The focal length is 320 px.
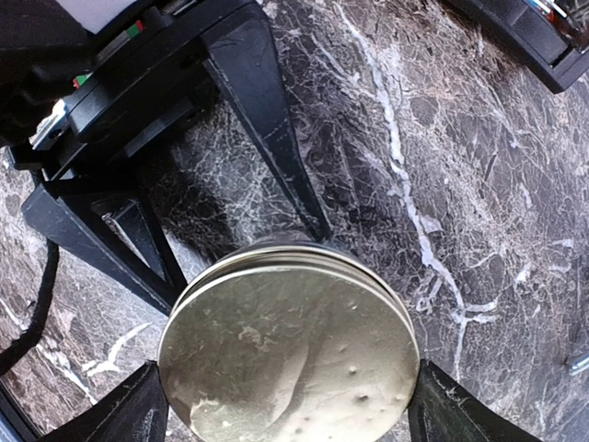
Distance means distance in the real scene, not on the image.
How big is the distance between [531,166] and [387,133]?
9.5 centimetres

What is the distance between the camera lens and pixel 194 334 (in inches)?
3.34

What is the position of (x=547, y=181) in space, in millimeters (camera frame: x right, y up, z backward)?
(160, 24, -146)

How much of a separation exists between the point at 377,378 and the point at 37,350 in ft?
0.741

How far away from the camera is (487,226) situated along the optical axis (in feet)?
0.491

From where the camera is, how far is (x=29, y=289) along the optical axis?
0.527 feet

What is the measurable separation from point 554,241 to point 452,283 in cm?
8.2

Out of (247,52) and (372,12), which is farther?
(372,12)

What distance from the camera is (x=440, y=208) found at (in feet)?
0.491

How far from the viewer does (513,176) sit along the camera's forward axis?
0.482 feet

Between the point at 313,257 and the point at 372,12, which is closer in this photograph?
the point at 313,257

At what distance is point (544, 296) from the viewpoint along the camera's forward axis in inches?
5.98

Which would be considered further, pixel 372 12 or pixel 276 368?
pixel 372 12

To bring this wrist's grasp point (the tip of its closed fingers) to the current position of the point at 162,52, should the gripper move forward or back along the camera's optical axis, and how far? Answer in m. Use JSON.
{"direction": "back", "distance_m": 0.020}

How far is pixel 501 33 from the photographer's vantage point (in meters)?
0.113

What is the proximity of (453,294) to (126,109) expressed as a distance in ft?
0.570

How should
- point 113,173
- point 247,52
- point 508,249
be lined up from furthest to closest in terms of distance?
point 508,249 → point 113,173 → point 247,52

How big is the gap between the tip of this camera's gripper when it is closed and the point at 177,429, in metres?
0.129

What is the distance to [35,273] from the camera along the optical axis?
16.0cm

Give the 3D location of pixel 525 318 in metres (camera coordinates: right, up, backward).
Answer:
(0.152, -0.061, -0.153)

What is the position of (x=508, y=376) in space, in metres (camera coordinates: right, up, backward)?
(0.149, -0.103, -0.157)

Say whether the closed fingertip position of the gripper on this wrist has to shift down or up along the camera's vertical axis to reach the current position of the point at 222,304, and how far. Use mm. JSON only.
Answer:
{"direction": "up", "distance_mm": 29}

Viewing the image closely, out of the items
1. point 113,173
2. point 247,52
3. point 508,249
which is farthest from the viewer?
point 508,249

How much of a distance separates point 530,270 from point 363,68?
15.3 centimetres

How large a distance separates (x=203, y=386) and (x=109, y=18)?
0.372 feet

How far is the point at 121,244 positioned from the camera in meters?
0.103

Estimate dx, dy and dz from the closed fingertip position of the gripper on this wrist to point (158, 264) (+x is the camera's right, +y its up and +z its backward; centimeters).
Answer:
(-5.6, 3.3, -3.6)
